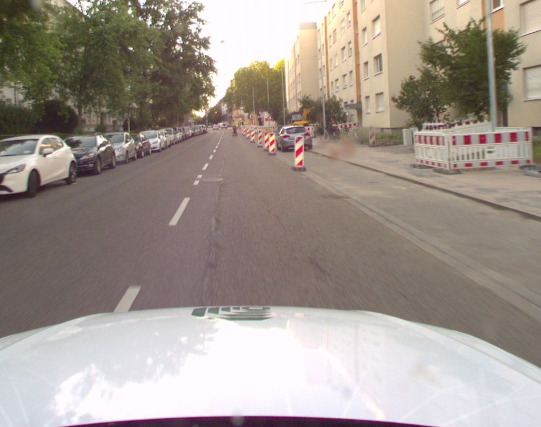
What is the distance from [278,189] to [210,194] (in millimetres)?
1768

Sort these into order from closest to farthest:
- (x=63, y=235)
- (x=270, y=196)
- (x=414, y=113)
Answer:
(x=63, y=235), (x=270, y=196), (x=414, y=113)

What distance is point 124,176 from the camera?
14867 millimetres

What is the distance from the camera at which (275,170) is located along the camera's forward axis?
16378 millimetres

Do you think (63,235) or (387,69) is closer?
(63,235)

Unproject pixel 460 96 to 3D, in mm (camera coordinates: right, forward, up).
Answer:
(7468, 19347, 4610)

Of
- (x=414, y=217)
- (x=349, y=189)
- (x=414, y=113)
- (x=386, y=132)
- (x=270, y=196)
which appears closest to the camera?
(x=414, y=217)

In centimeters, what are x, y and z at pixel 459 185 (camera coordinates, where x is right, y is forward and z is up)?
(402, 1085, 65)

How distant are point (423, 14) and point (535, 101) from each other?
1401cm

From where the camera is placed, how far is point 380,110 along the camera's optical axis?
116 feet

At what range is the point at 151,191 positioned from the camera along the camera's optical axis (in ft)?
37.7

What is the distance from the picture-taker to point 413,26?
105 ft

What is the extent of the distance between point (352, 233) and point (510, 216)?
2.69 metres

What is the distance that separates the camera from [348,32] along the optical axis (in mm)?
44457

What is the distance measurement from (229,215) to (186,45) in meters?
47.2

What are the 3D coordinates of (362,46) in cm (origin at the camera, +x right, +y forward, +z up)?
(759, 3928, 1377)

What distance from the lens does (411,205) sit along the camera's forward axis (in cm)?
914

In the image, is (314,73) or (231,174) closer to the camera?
(231,174)

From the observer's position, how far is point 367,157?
64.3 feet

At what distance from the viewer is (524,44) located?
68.1 ft

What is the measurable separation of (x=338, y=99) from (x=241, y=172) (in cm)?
3325

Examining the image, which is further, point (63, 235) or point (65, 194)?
point (65, 194)

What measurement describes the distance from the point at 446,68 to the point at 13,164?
1552 cm
